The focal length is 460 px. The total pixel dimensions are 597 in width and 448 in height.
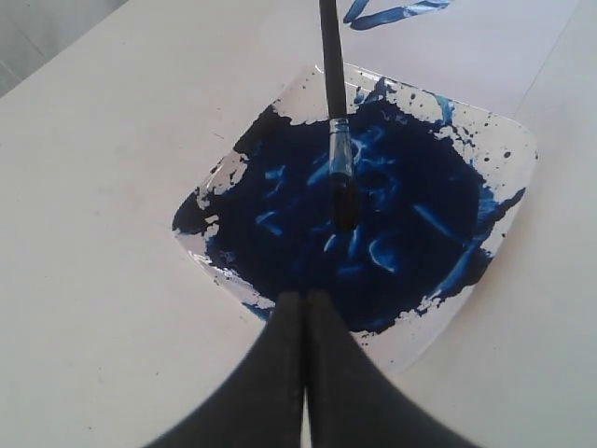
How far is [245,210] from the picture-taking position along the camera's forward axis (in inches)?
15.62

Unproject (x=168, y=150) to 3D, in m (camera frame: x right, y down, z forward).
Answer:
(-0.130, -0.053, 0.464)

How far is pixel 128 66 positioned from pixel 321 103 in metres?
0.26

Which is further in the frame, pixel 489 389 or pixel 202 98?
pixel 202 98

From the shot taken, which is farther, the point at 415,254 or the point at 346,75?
the point at 346,75

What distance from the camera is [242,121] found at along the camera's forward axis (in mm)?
463

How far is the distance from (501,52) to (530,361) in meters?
0.28

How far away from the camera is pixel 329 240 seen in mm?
366

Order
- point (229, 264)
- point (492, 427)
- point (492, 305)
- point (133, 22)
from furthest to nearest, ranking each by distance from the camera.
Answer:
point (133, 22) > point (229, 264) > point (492, 305) > point (492, 427)

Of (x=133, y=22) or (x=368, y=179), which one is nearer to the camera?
(x=368, y=179)

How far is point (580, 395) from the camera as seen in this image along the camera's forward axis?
0.907ft

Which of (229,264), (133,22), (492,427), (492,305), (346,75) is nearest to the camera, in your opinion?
(492,427)

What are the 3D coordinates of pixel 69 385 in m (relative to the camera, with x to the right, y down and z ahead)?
(-0.175, 0.140, 0.356)

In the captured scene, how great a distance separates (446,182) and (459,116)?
6.1 cm

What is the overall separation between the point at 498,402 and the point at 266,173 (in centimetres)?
24.9

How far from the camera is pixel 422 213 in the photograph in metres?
0.36

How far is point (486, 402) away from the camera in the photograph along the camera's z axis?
0.939 ft

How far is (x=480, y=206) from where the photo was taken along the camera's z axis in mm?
346

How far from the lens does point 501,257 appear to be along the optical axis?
0.33 meters

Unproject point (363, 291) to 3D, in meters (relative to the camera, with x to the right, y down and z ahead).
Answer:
(0.048, 0.065, 0.337)

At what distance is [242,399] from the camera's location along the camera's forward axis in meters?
0.07

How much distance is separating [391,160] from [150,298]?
0.23m

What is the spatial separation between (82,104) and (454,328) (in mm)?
459
